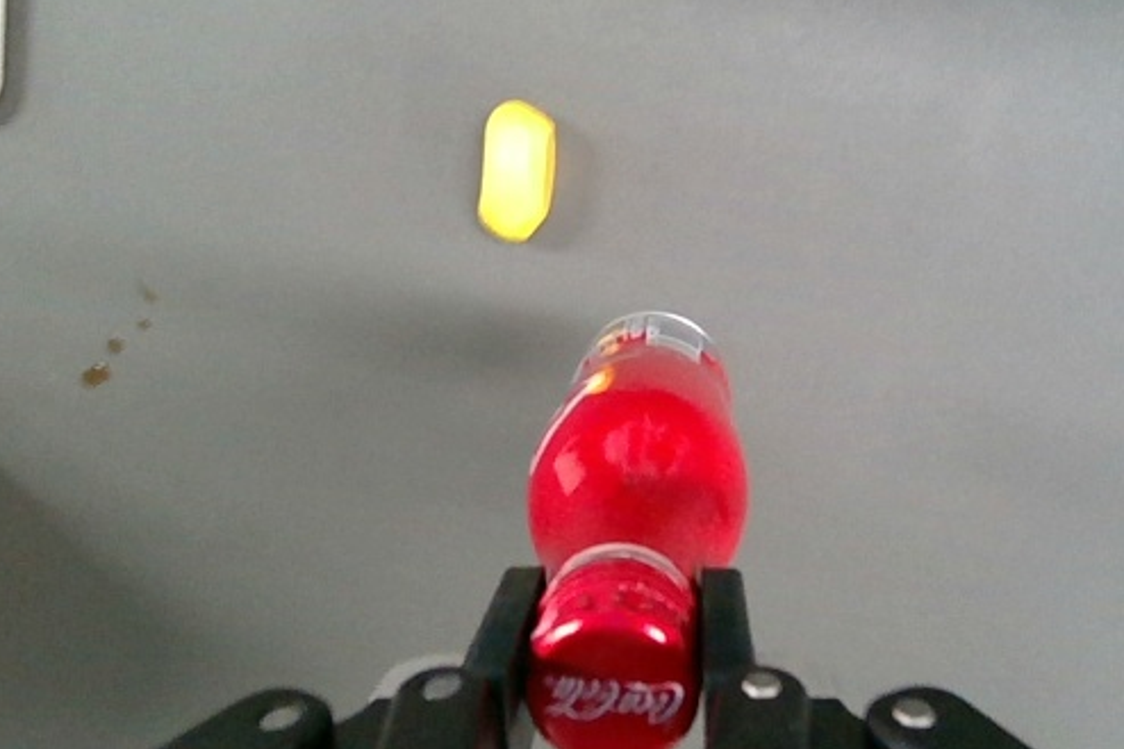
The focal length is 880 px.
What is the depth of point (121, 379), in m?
0.589
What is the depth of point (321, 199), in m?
0.558
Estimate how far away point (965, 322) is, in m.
0.569
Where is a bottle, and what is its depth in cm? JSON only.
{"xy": [638, 474], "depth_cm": 17.4}
